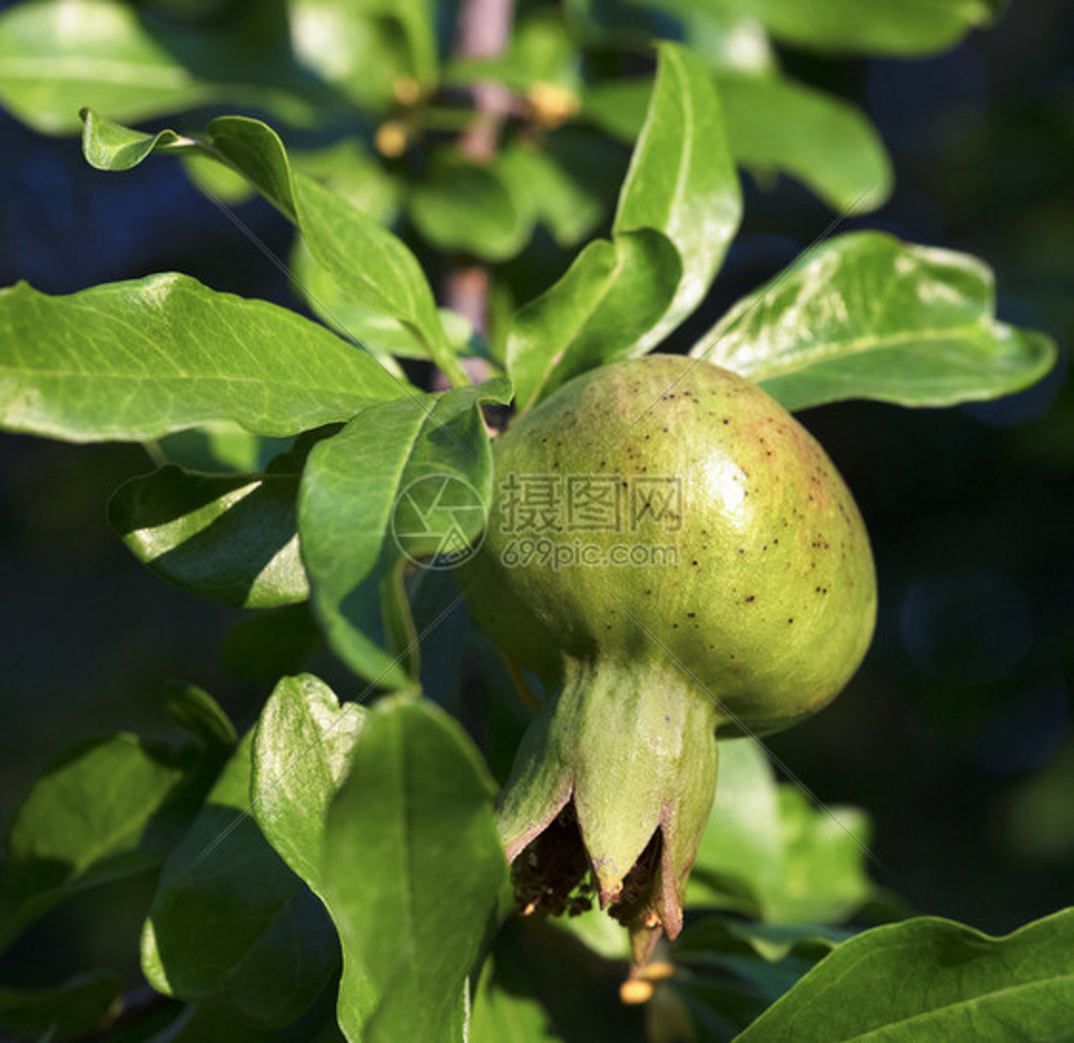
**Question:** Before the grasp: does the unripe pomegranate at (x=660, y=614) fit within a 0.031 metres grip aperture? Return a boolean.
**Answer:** False

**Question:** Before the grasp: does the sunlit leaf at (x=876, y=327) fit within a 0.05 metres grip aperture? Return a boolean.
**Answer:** True

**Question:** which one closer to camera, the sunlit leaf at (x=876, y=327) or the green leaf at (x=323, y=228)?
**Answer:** The green leaf.

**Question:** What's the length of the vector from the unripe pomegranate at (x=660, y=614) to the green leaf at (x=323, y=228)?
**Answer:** 0.071 metres.

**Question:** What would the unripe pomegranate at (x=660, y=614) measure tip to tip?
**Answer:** 0.074 metres.

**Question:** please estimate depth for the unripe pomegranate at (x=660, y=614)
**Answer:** 0.230 metres.

